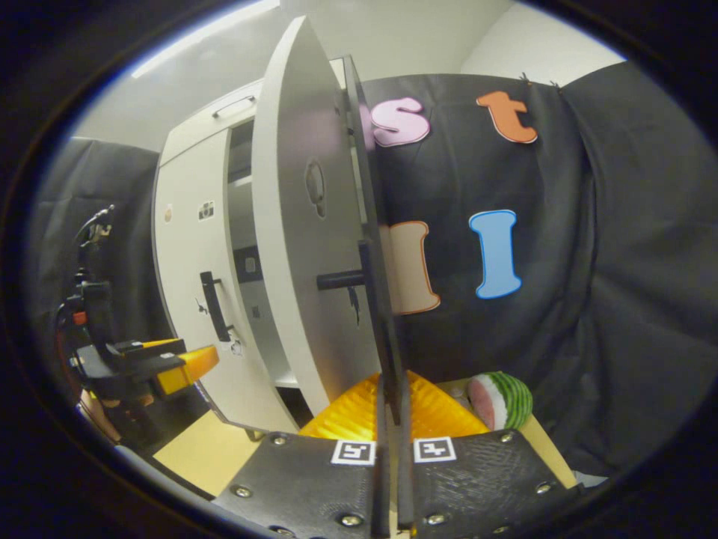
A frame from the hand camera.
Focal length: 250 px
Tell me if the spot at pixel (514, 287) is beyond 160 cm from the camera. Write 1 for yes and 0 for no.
0

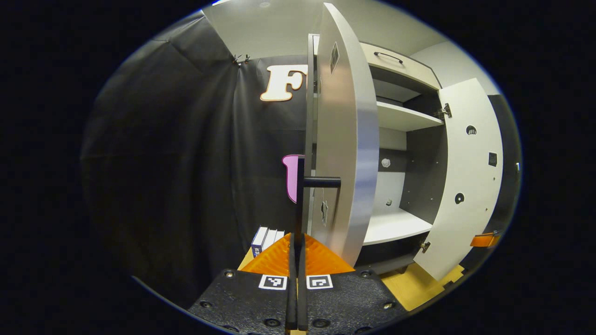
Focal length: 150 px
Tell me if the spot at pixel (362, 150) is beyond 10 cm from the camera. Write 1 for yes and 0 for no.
0

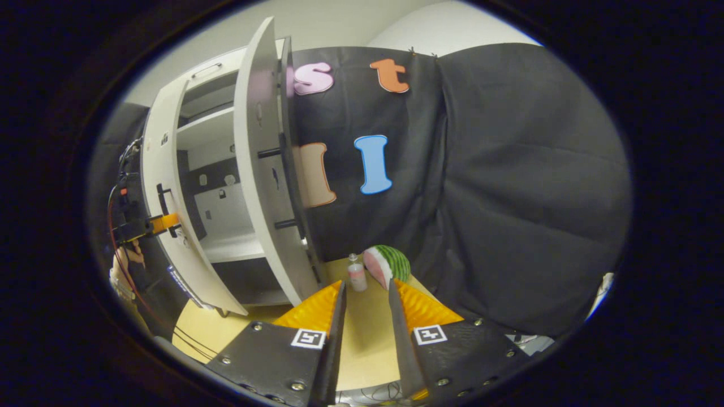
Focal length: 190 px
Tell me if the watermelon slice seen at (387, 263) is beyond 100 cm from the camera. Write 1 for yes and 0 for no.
0

